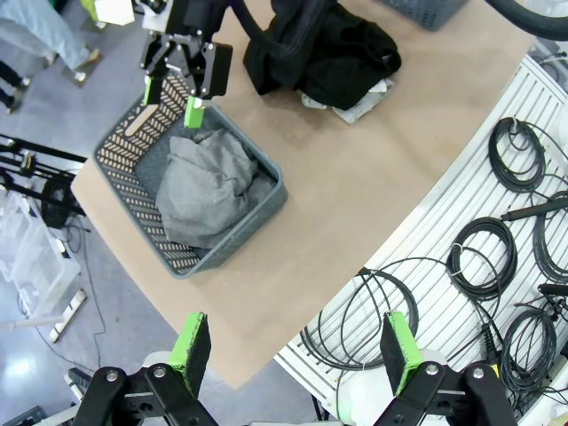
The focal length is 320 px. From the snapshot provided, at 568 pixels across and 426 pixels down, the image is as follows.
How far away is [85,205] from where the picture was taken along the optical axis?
63.8 centimetres

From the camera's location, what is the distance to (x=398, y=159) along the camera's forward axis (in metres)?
0.540

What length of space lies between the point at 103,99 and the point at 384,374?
2.067 metres

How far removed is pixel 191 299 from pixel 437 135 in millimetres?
547

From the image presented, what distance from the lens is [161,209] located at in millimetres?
527

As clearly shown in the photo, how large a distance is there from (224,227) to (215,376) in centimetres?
117.9

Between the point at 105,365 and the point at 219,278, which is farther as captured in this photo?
the point at 105,365

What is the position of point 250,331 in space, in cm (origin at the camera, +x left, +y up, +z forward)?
(5.8, -21.3, 54.3)

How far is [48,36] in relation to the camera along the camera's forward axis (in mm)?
1349

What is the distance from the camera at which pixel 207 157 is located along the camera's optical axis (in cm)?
50.9

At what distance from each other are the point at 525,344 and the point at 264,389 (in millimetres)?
1141

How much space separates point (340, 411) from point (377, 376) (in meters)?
0.120

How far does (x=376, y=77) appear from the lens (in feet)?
1.672

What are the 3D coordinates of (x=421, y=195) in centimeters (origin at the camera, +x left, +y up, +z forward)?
(-24.0, 2.7, 52.4)

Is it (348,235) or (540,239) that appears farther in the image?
(540,239)

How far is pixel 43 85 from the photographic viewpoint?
191.8cm

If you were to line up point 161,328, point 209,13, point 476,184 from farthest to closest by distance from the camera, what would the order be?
point 161,328 > point 476,184 > point 209,13

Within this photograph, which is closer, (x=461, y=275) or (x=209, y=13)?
(x=209, y=13)

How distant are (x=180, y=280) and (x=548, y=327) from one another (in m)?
0.843

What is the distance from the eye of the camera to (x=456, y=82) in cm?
53.6

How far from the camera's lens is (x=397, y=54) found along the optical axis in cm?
52.2

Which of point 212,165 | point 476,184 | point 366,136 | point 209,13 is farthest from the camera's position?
point 476,184

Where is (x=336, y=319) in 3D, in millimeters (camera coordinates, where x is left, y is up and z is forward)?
(-115, -231, 658)
